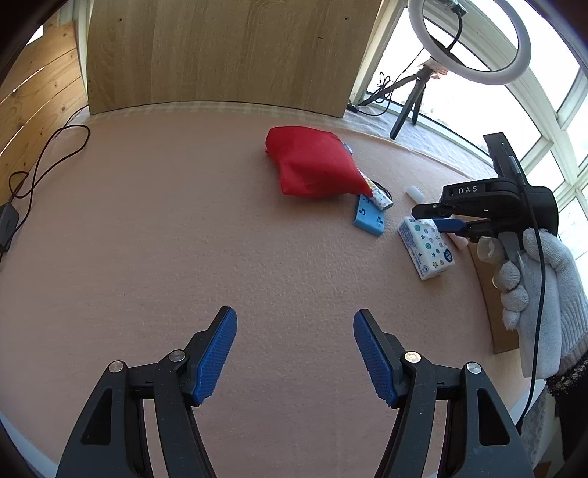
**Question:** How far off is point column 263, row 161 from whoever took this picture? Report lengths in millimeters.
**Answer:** That's 270 mm.

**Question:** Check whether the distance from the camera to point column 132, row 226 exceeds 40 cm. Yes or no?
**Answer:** no

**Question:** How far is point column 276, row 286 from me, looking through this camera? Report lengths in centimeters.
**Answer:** That's 19.7 cm.

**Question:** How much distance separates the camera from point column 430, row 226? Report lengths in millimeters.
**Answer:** It's 244 mm away.

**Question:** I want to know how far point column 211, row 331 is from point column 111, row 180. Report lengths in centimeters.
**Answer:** Close to 26.1 cm.

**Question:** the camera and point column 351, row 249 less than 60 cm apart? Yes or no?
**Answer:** yes

